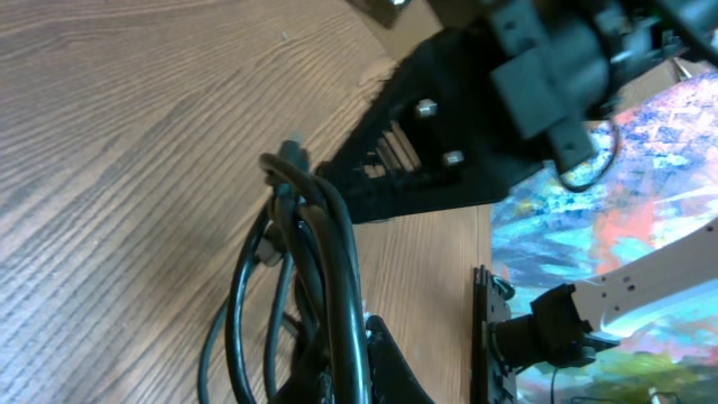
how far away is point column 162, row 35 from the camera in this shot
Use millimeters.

379

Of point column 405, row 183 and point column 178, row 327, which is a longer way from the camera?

point column 178, row 327

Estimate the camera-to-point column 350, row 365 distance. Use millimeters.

67

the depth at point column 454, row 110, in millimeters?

136

